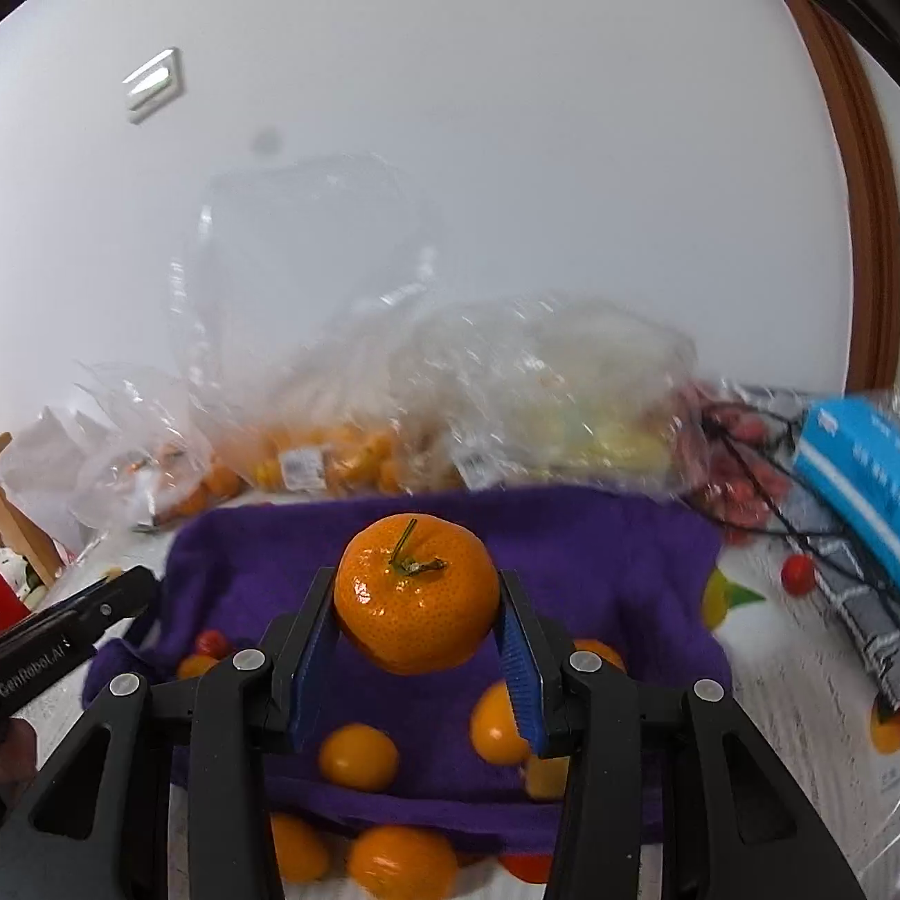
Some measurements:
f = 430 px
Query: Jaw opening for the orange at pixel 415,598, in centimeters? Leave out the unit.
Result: 4.1
